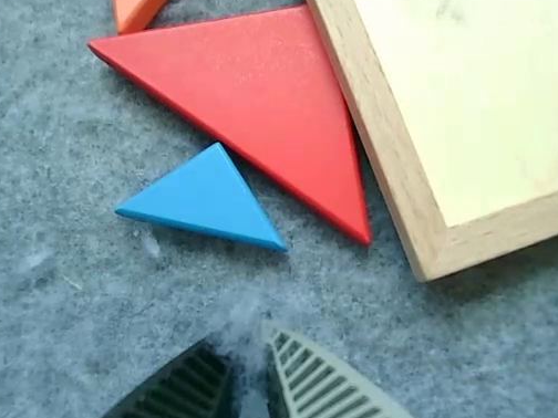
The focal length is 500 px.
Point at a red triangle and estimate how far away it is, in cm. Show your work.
Location: (252, 77)
Edge pixels: (228, 144), (313, 23)
Span in the image = √((313 - 228)² + (144 - 23)²) = 148 px
Physical span ≈ 4.0 cm
Distance from the camera = focal length · physical span / span in the image = 500 · 4.0 / 148 = 13.5 cm
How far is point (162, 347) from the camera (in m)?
0.139
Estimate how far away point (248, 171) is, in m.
0.141
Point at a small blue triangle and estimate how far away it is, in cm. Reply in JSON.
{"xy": [205, 198], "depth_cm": 13.2}
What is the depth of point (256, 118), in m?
0.133
